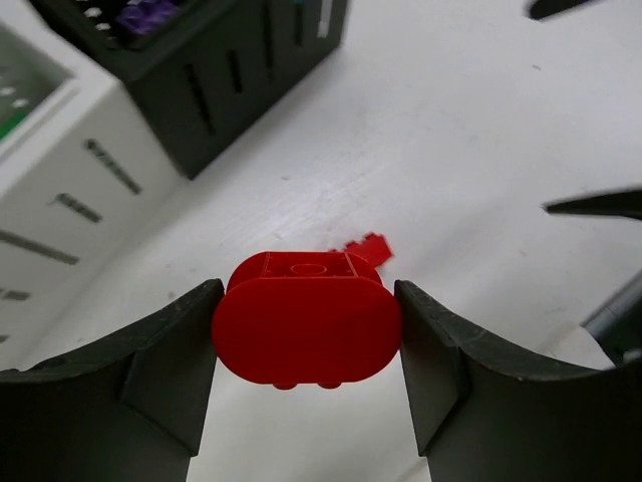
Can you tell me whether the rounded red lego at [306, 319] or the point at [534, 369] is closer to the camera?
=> The point at [534, 369].
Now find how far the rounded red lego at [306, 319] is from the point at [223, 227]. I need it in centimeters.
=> roughly 21.0 cm
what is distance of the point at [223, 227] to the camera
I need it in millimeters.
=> Close to 313 mm.
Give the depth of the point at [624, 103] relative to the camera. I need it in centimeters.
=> It's about 37.6 cm away.
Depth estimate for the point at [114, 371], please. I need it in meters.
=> I'd estimate 0.072 m.
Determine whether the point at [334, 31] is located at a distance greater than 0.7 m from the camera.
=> No.
